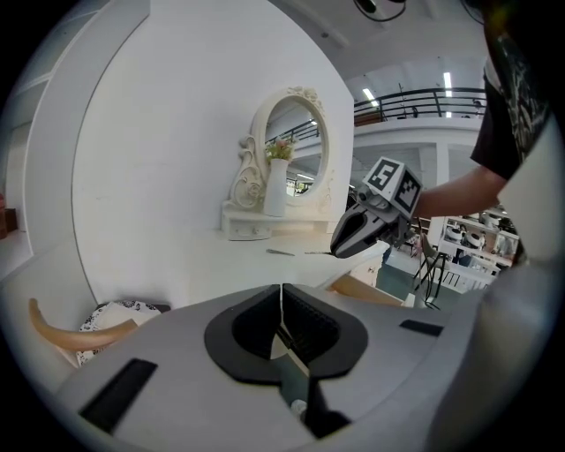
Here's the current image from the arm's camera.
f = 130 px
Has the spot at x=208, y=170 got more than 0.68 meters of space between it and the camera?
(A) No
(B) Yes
A
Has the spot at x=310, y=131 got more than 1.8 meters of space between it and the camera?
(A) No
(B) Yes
A
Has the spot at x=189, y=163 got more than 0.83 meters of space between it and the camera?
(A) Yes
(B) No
B
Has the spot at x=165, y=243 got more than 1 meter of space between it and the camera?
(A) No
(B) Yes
A
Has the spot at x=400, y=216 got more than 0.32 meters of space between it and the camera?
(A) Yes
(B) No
B
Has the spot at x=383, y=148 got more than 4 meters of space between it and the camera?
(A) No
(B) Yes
A
